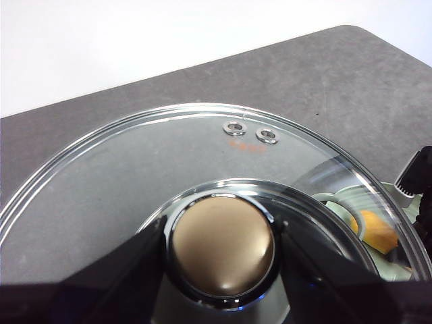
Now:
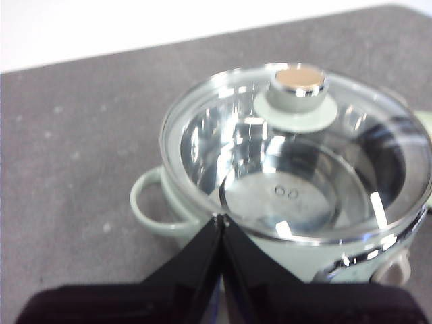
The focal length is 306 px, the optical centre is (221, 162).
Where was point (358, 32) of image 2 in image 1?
[315, 65]
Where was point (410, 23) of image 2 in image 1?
[366, 51]
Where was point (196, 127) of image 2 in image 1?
hidden
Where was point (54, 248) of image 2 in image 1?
out of view
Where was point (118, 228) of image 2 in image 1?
out of view
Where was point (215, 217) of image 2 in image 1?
on the gripper
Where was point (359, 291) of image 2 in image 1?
on the gripper
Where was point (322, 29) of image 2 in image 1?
[279, 63]
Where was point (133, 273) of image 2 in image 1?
out of view
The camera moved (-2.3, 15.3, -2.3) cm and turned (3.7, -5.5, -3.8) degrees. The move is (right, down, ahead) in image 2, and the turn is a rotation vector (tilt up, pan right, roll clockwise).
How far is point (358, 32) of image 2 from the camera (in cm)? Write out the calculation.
In image 1: (315, 65)
Lens distortion: small
With the camera's turn undone = (315, 65) rotated by (-3.7, 5.5, 3.8) degrees = (352, 91)
Disparity in y = 91 - 32 = 59 px
Pixels from centre = 91 - 162 = -71 px
Depth = (focal length · move down - pixels from centre · move ahead) / disparity = (306 · 15.3 - (-71) · (-2.3)) / 59 = (4681.8 - 163.3) / 59 = 4518.5 / 59 = 76.6 cm
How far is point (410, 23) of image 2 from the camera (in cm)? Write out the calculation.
In image 1: (366, 51)
Lens distortion: small
With the camera's turn undone = (366, 51) rotated by (-3.7, 5.5, 3.8) degrees = (407, 79)
Disparity in y = 79 - 23 = 56 px
Pixels from centre = 79 - 162 = -83 px
Depth = (focal length · move down - pixels from centre · move ahead) / disparity = (306 · 15.3 - (-83) · (-2.3)) / 56 = (4681.8 - 190.9) / 56 = 4490.9 / 56 = 80.2 cm
